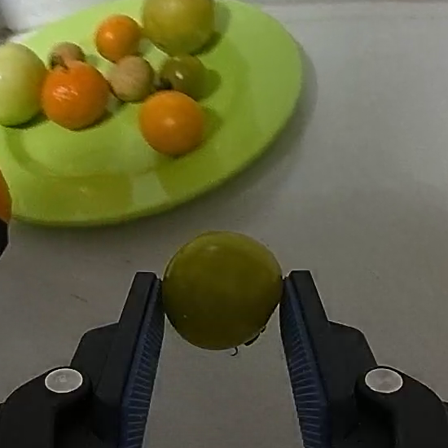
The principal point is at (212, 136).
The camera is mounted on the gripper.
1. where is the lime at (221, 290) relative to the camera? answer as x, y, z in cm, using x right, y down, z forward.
[0.0, 3.2, 11.1]
